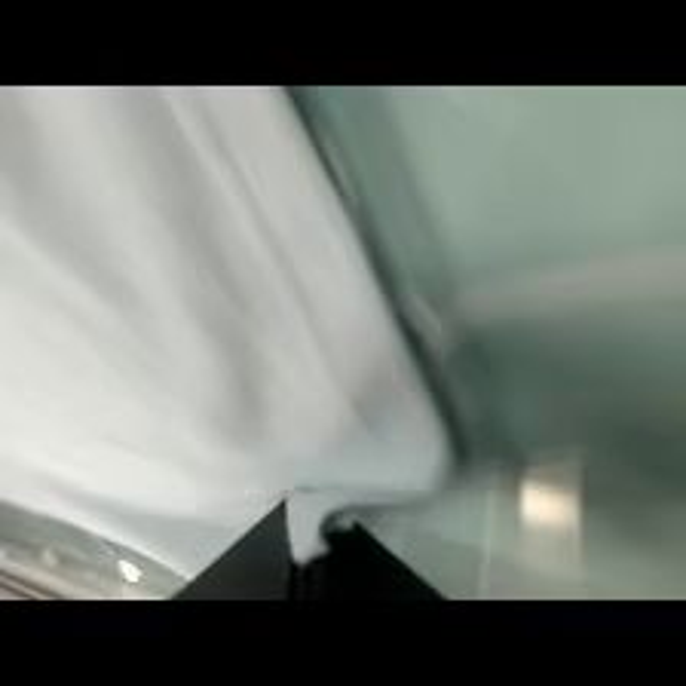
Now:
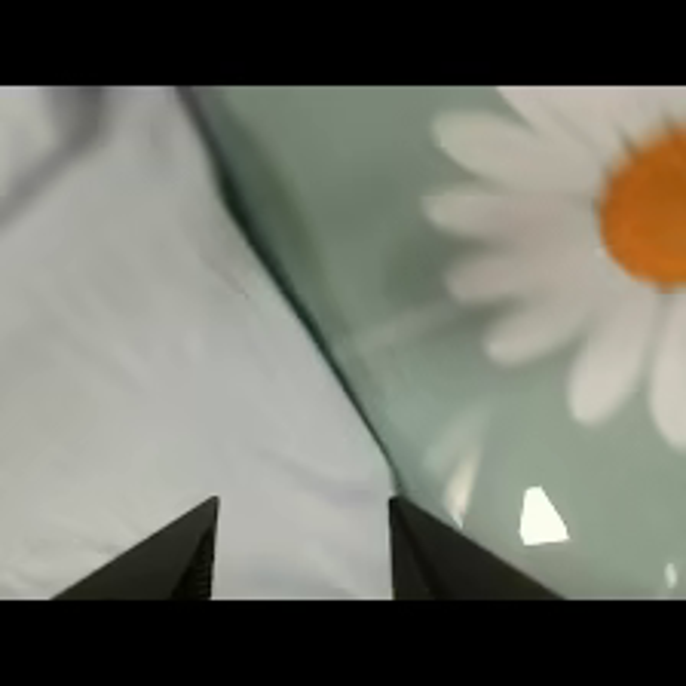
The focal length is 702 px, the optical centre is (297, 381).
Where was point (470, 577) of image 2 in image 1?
on the gripper
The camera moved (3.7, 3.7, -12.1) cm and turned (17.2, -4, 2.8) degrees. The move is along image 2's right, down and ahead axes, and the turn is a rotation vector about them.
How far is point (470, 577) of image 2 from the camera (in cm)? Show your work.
Same point in image 1: it moves with the camera, so can't triangulate
Depth ≈ 14.1 cm
